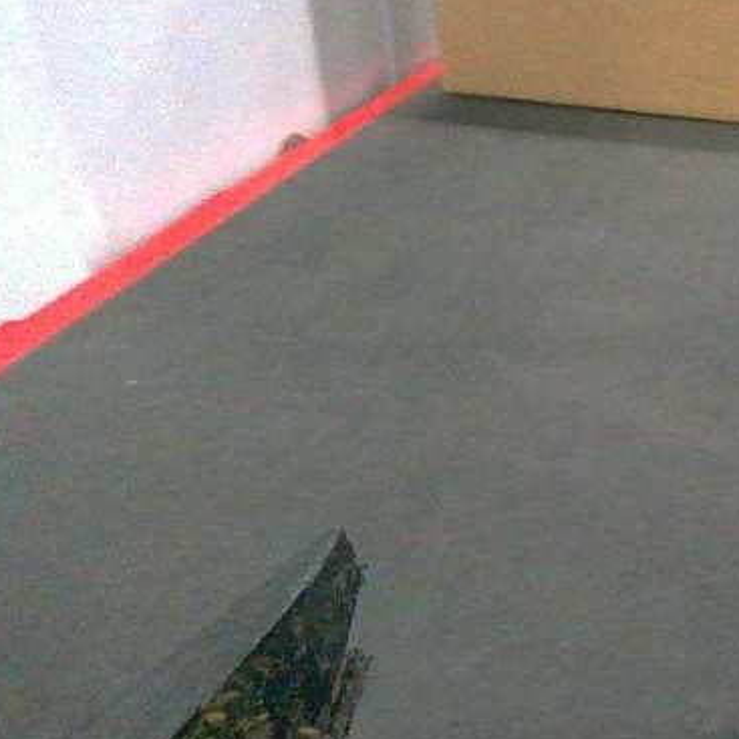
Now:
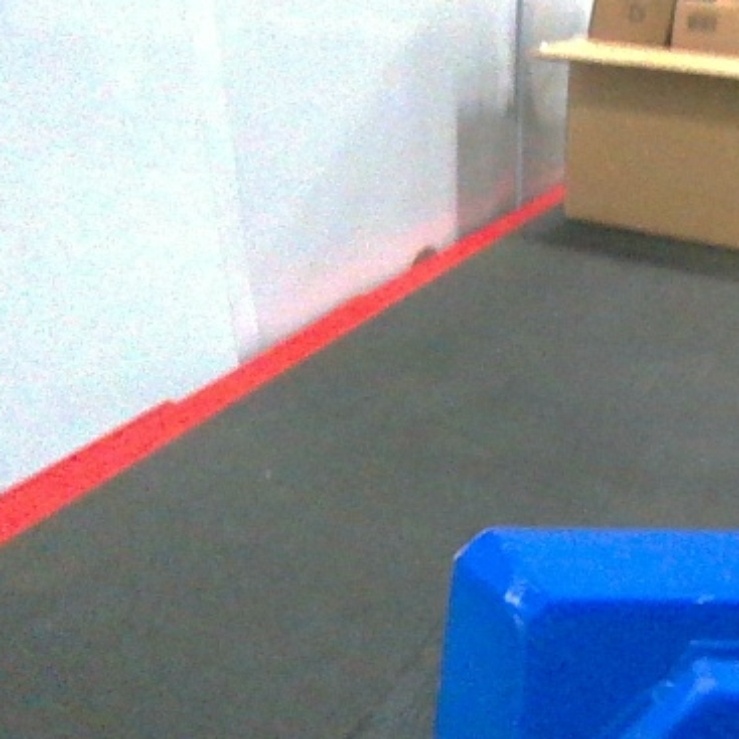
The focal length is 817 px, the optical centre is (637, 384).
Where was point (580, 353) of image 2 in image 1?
[468, 228]
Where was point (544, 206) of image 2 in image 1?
[422, 82]
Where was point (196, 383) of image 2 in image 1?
[41, 297]
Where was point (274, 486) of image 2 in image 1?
[140, 393]
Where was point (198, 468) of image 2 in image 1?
[51, 383]
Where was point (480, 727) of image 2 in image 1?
on the gripper
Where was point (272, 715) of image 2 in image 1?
[157, 620]
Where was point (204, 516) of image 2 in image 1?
[62, 431]
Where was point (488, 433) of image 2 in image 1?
[373, 317]
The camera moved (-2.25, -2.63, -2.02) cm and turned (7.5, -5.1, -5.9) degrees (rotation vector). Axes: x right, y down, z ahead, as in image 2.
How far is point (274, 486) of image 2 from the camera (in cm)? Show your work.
Match in image 1: (140, 393)
Lens distortion: small
Corrected for the turn = (140, 393) rotated by (-7.5, 5.1, 5.9) degrees = (228, 452)
Disparity in x = 228 - 274 = -46 px
Pixels from centre = 228 - 637 = -409 px
Depth = (focal length * move right - pixels from centre * move ahead) / disparity = (817 * (-2.25) - (-409) * (-2.02)) / (-46) = (-1838.25 - 826.18) / (-46) = -2664.43 / (-46) = 57.9 cm
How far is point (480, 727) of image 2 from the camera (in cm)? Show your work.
Match in image 1: it moves with the camera, so can't triangulate
Estimated depth: about 7.0 cm
